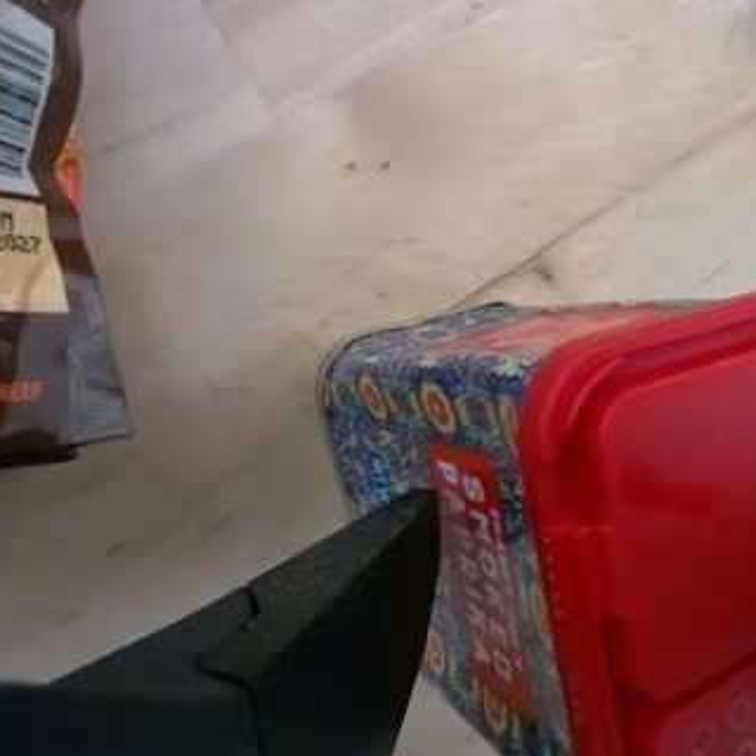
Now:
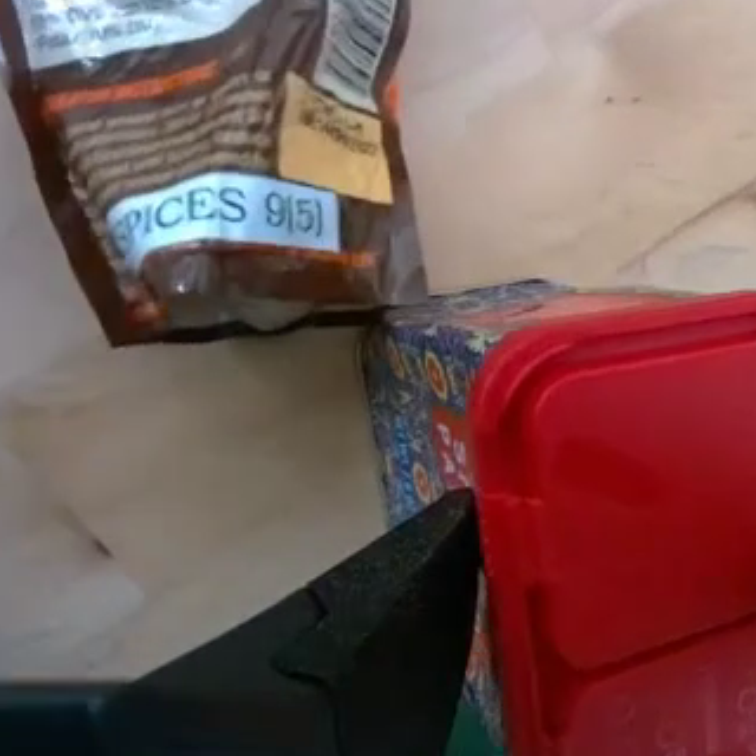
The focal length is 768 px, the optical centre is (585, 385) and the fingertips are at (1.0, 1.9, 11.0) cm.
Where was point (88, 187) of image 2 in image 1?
out of view
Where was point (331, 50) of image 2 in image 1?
out of view
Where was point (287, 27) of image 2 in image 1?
out of view
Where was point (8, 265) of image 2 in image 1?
out of view
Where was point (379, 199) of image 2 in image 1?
[45, 308]
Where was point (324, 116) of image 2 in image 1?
out of view
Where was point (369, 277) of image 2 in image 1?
[37, 412]
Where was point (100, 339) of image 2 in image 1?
out of view
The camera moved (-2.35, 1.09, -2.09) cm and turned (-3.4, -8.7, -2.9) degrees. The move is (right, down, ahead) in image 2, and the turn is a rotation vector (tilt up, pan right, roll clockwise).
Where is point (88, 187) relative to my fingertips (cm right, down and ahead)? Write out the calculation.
Same point in image 1: out of view, so can't triangulate
Depth by eye ≈ 11.1 cm
Right of the camera = (x − centre x) × depth ÷ focal length = (88 − 585) × 11.1 ÷ 768 = -7.2 cm
Down from the camera = (y − centre y) × depth ÷ focal length = (187 − 385) × 11.1 ÷ 768 = -2.9 cm
From the fingertips = (right, down, depth) − fingertips = (-7.2, -2.9, 11.1) − (1.0, 1.9, 11.0) = (-8.2, -4.8, 0.1) cm
Between the fingers? no
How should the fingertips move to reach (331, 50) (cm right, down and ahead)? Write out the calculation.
Same point in image 1: out of view, so can't triangulate
Depth by eye ≈ 11.7 cm
Right of the camera = (x − centre x) × depth ÷ focal length = (331 − 585) × 11.7 ÷ 768 = -3.9 cm
Down from the camera = (y − centre y) × depth ÷ focal length = (50 − 385) × 11.7 ÷ 768 = -5.1 cm
From the fingertips = (right, down, depth) − fingertips = (-3.9, -5.1, 11.7) − (1.0, 1.9, 11.0) = (-4.9, -7.0, 0.7) cm
Between the fingers? no
